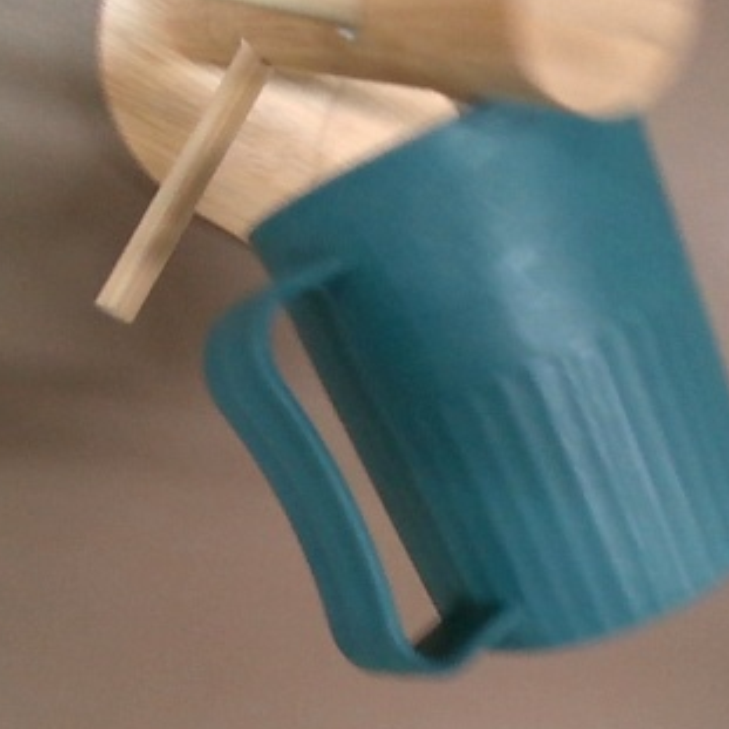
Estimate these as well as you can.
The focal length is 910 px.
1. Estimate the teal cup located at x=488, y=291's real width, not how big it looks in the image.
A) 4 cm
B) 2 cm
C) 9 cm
C) 9 cm
